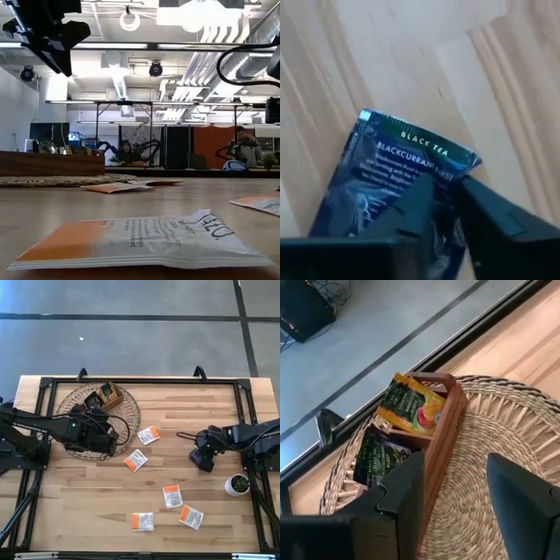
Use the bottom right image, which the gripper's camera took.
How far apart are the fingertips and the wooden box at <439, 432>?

about 0.188 meters

